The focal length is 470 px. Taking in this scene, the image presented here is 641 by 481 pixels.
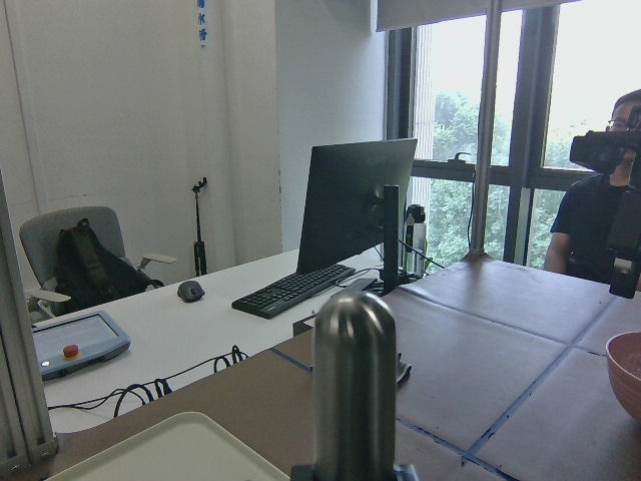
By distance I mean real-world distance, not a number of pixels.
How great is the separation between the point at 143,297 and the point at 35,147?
4.342 feet

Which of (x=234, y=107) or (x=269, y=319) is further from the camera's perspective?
(x=234, y=107)

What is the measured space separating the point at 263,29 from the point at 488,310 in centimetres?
182.8

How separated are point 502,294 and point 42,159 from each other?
216.0 cm

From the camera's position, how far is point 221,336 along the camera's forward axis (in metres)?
1.122

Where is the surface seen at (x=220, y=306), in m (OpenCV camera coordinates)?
(-0.279, 0.175, 1.300)

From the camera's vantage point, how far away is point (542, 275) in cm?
124.0

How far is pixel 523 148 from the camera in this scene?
8.254 ft

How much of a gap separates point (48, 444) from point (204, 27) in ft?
7.523

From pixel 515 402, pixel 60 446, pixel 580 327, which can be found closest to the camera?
pixel 60 446

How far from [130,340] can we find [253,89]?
5.388 feet

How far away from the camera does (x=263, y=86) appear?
233.8 centimetres

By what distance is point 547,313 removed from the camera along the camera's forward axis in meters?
1.005

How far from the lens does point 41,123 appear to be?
220.5 cm

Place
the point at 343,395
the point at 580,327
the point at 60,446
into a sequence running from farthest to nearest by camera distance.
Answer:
1. the point at 580,327
2. the point at 60,446
3. the point at 343,395

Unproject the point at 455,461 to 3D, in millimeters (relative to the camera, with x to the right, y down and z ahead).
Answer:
(167, 272, 581)

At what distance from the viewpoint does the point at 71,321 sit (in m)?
1.151

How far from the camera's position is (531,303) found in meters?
1.054

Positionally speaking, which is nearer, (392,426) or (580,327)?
(392,426)

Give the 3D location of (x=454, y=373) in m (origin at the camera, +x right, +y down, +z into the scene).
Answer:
(0.222, 0.217, 0.777)

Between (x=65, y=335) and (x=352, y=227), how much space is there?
73.4 cm

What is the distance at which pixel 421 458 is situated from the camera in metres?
0.588
